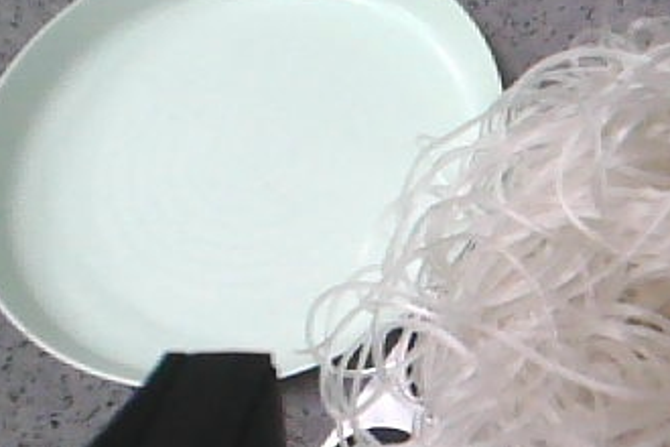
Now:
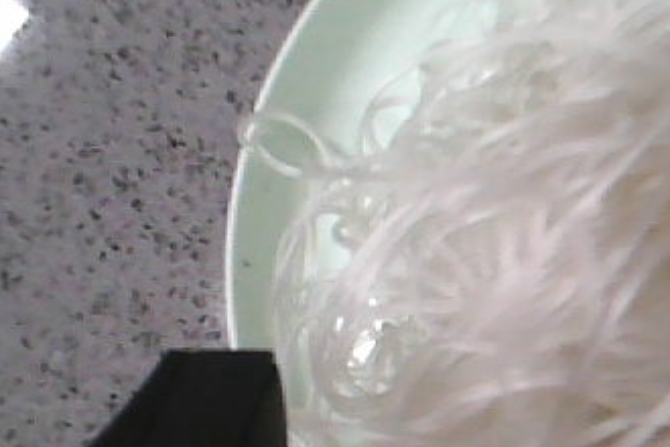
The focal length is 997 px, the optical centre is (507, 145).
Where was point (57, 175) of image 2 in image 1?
out of view
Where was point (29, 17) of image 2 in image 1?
out of view
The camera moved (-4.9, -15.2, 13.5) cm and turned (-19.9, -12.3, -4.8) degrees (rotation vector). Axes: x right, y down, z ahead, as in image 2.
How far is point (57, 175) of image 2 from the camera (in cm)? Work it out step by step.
Match in image 1: out of view, so can't triangulate
Depth ≈ 25.3 cm
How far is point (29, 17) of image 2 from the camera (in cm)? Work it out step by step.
Match in image 1: out of view, so can't triangulate
Depth ≈ 26.4 cm
